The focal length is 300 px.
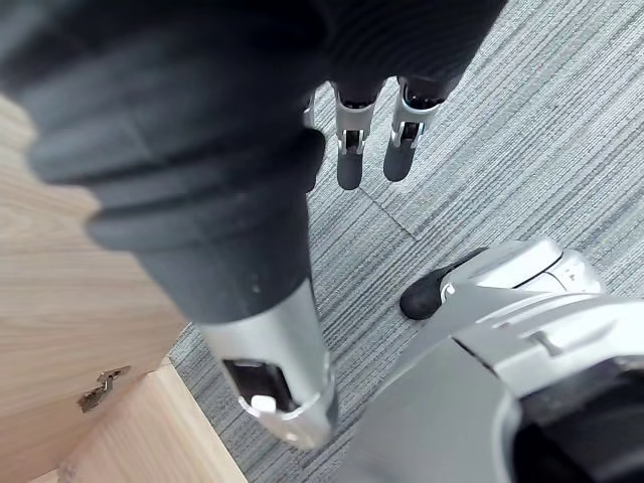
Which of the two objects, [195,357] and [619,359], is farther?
[195,357]

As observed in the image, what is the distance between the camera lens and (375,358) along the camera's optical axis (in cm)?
56.3

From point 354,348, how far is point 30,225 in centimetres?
49.8

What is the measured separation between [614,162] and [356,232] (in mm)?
428

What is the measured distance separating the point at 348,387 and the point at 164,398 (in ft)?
1.25

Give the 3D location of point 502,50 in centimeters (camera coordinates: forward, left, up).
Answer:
(54.9, -34.3, 36.5)

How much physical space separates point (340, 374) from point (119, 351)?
15.56 inches

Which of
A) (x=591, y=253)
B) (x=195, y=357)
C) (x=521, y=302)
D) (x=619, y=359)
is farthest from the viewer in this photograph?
(x=195, y=357)

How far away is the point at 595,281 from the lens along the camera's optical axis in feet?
0.82

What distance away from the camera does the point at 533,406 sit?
0.276ft

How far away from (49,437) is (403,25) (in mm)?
776

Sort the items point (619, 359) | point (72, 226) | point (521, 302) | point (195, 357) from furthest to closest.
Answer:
1. point (195, 357)
2. point (72, 226)
3. point (521, 302)
4. point (619, 359)

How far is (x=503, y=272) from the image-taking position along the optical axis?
25.5 centimetres

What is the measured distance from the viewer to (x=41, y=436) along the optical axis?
513mm

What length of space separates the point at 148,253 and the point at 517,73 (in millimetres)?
694

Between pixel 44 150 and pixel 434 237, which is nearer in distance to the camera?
pixel 44 150

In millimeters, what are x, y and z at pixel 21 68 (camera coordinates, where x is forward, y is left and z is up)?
(43, 43, 27)

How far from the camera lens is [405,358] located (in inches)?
6.61

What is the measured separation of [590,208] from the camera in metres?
0.49

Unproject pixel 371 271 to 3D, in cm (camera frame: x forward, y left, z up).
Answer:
(57.9, -11.1, -3.6)

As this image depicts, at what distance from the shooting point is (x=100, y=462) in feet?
2.12

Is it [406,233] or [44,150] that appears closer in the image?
[44,150]

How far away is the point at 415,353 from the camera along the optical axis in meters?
0.16
